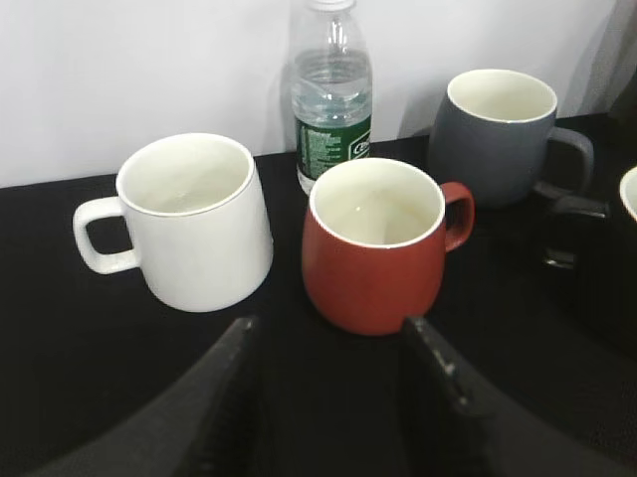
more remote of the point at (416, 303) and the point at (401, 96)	the point at (401, 96)
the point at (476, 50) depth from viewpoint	0.408 meters
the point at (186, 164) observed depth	0.313 meters
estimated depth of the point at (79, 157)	0.408 meters
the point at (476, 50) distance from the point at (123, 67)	0.278 meters
